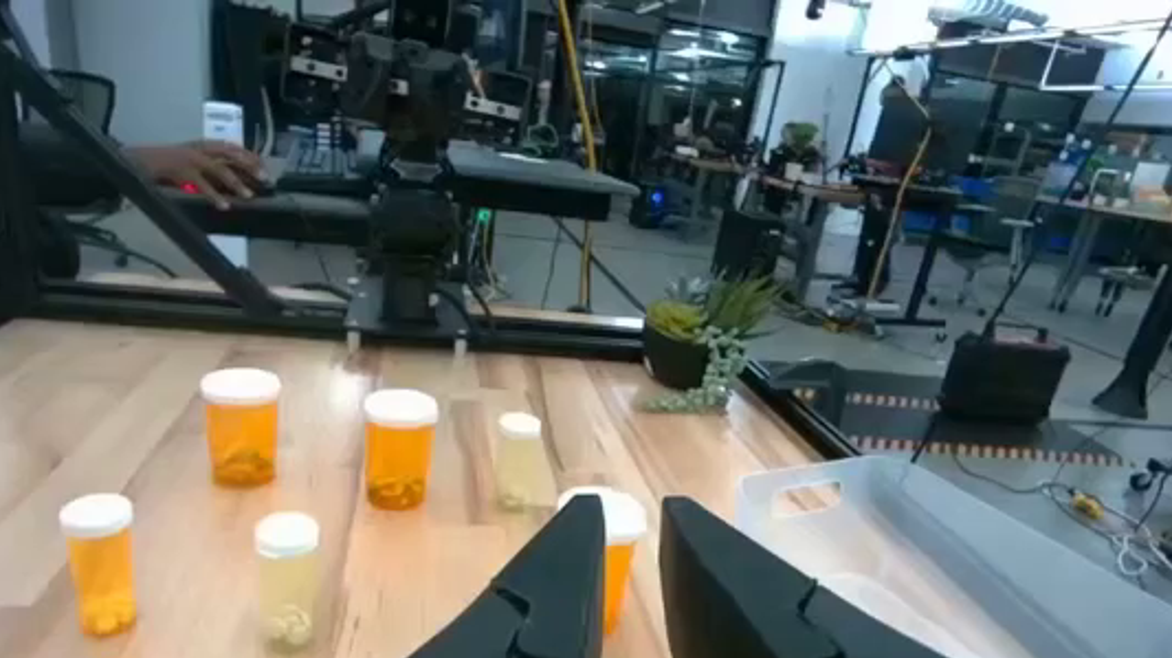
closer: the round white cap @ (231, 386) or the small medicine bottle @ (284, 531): the small medicine bottle
